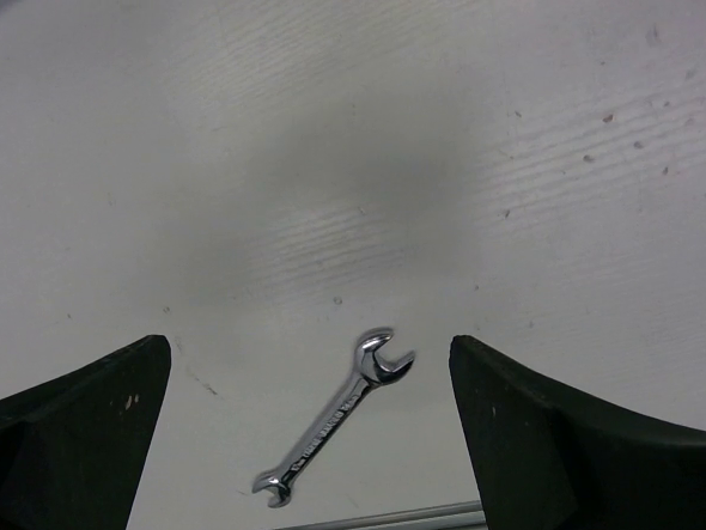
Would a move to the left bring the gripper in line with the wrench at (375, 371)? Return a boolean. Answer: false
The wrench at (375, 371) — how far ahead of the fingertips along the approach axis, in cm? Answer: 4.0 centimetres along the approach axis.
